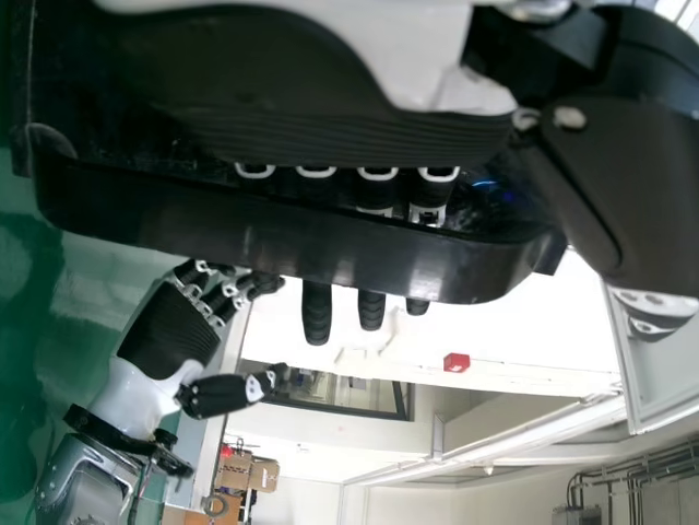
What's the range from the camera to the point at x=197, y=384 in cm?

29cm

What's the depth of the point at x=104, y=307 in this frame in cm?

33cm

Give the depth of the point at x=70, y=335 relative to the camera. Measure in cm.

28cm

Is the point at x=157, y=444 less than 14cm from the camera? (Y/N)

N

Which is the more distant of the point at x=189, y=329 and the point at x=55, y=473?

the point at x=189, y=329

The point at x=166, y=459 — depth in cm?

22cm

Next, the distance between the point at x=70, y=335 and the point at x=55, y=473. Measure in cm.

12cm

